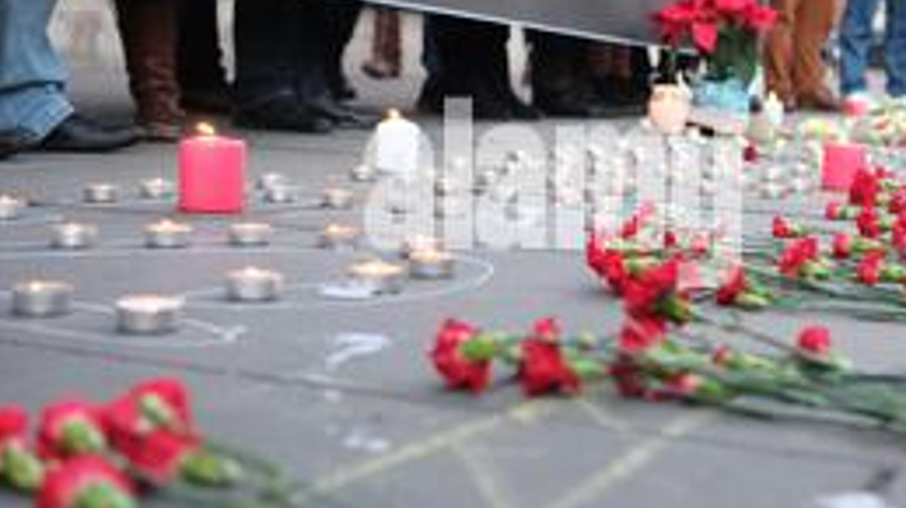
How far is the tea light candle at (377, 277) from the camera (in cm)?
207.0
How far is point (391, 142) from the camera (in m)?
3.61
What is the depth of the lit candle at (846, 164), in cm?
381.1
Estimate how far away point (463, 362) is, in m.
1.43
